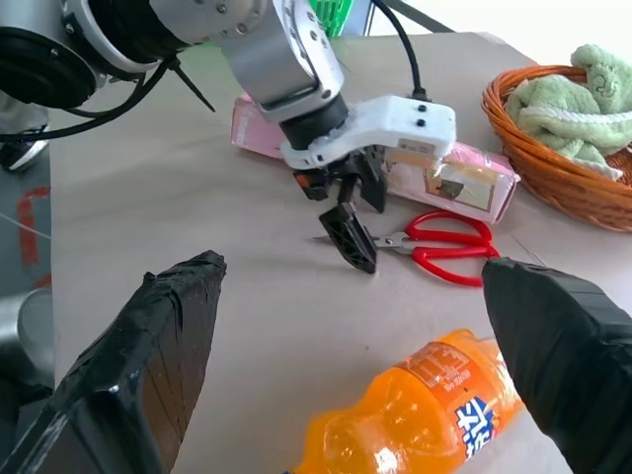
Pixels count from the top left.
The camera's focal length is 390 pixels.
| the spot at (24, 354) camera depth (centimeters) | 31.7 |
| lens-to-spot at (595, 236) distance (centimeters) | 38.3 |
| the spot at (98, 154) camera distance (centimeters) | 37.9 |
